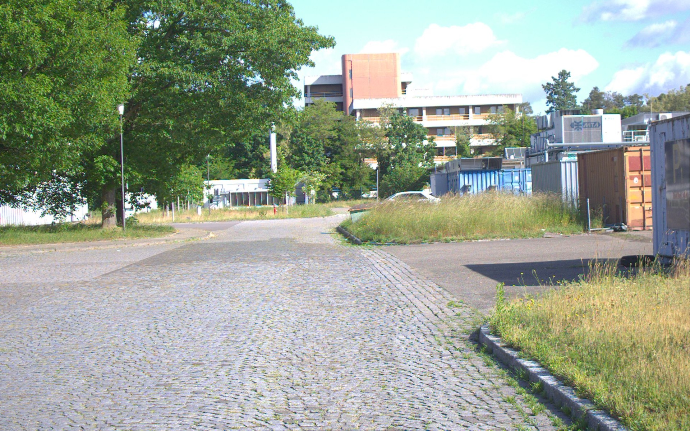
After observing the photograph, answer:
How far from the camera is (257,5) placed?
2061 inches

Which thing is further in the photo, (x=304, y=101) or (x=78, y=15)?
(x=304, y=101)

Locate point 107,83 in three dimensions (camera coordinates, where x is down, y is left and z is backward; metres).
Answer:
(-4.15, 7.68, -40.28)

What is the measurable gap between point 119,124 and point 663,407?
37714mm

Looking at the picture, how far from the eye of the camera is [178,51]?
52.8 m

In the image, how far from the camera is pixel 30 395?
9.47 metres

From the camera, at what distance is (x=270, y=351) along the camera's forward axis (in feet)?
39.2

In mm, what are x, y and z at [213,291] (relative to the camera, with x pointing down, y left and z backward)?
(1278, 2051, -19593)

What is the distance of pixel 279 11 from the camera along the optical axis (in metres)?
52.4

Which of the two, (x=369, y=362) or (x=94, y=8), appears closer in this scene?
(x=369, y=362)

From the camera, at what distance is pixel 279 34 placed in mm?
49379

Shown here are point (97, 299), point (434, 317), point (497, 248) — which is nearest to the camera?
point (434, 317)

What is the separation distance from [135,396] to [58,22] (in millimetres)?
31128

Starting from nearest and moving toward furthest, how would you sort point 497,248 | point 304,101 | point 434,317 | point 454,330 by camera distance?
point 454,330 < point 434,317 < point 497,248 < point 304,101

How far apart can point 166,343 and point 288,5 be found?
41.1 metres

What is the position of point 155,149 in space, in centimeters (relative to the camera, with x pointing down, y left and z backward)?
(-274, 842, -5522)

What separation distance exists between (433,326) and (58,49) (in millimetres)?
25949

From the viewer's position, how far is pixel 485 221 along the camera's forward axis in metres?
37.2

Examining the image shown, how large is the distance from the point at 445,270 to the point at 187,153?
35361 millimetres

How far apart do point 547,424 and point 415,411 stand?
3.46ft

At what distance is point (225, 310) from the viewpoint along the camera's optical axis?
52.4ft

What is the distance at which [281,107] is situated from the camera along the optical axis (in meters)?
55.2
